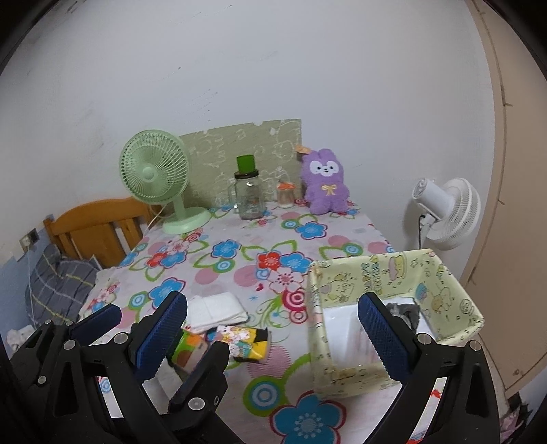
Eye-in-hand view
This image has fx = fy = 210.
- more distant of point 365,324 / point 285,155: Point 285,155.
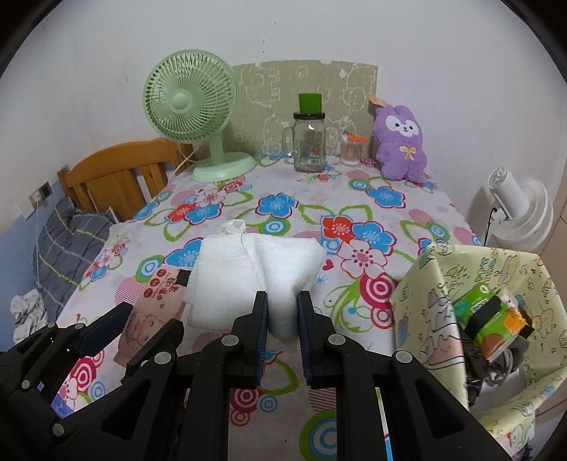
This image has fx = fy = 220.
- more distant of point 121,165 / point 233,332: Point 121,165.
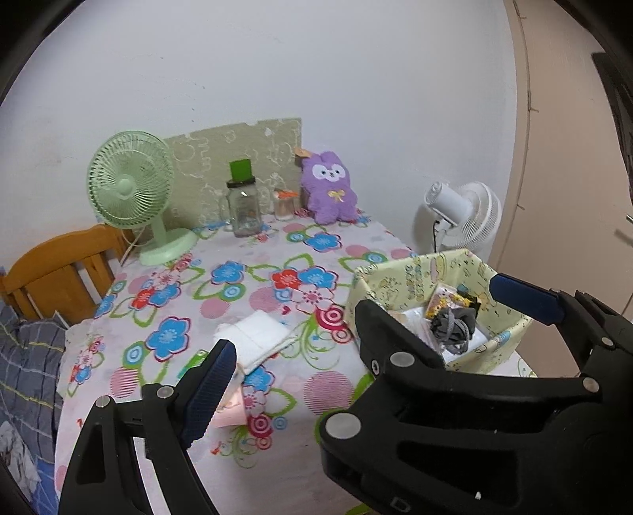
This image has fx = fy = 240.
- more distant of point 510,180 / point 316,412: Point 510,180.
